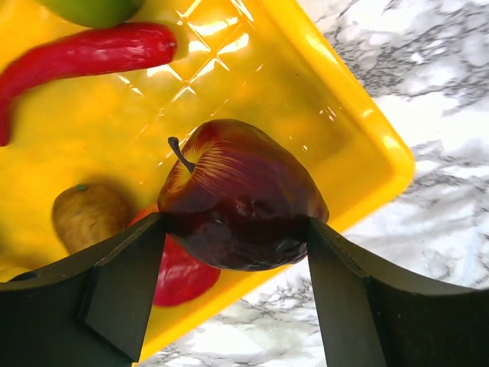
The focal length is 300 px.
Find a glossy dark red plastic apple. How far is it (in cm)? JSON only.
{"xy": [238, 199], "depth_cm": 12.4}
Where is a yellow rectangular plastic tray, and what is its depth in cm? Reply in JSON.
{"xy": [255, 64], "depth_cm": 19.2}
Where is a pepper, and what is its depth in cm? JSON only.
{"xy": [141, 45], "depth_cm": 16.7}
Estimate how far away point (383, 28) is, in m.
0.181
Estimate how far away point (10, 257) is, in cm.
27.8
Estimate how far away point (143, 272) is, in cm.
11.6
